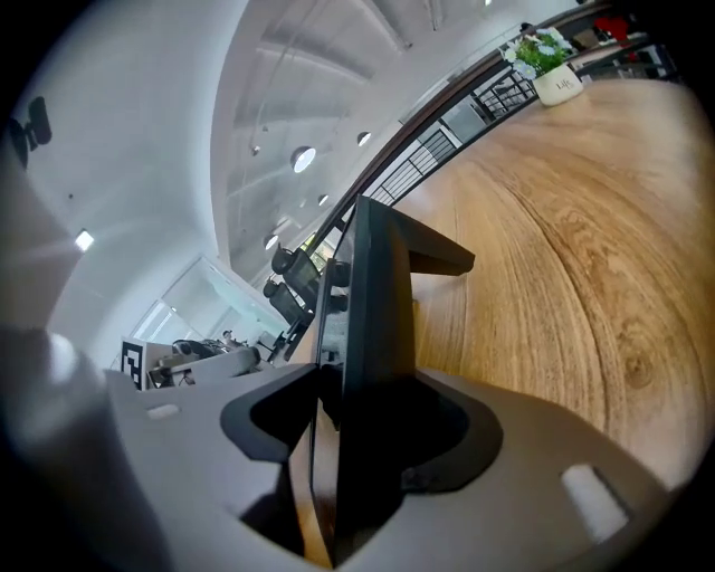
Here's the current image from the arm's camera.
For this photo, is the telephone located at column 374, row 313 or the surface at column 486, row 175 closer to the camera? the telephone located at column 374, row 313
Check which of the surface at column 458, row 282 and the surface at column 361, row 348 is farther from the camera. the surface at column 458, row 282
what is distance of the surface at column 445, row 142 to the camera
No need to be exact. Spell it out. four thousand one hundred twelve millimetres
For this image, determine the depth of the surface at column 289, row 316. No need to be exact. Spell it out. two thousand one hundred eight millimetres
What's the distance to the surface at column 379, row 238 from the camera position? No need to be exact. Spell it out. eighty-six millimetres
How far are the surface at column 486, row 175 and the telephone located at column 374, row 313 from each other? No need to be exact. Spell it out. three hundred fifty-one millimetres
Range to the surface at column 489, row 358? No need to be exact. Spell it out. ninety millimetres
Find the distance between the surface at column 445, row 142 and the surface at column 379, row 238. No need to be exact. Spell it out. six thousand six hundred fifty-six millimetres
